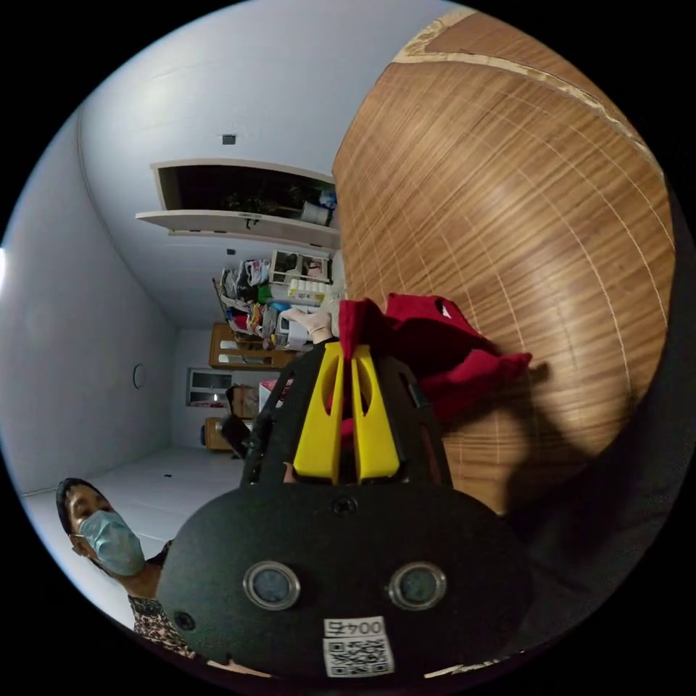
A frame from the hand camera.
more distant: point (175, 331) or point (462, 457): point (175, 331)
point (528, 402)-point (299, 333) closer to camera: point (528, 402)
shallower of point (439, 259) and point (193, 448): point (439, 259)
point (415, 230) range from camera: 12.6 in
